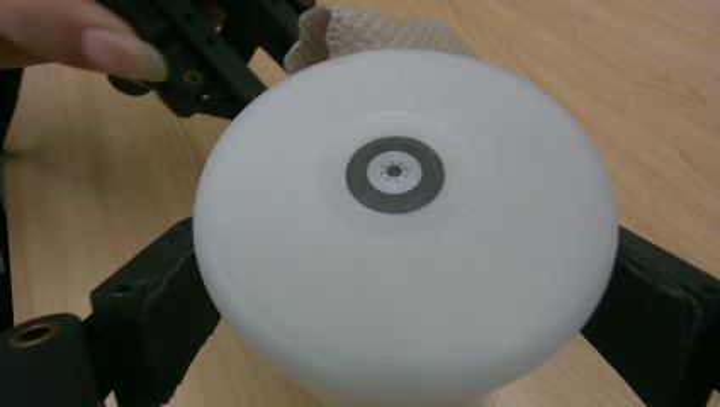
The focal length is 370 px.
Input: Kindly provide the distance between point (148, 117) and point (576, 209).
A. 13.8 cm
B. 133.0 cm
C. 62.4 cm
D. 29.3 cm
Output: D
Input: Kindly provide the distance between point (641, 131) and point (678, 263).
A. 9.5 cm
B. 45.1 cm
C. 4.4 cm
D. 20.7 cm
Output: D
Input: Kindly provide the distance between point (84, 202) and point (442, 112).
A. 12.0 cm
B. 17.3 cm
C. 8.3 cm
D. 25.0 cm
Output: D
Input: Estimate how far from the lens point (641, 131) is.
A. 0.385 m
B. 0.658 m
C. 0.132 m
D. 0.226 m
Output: D
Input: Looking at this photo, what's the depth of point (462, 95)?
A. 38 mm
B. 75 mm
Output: B
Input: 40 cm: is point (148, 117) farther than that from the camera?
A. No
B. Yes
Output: A
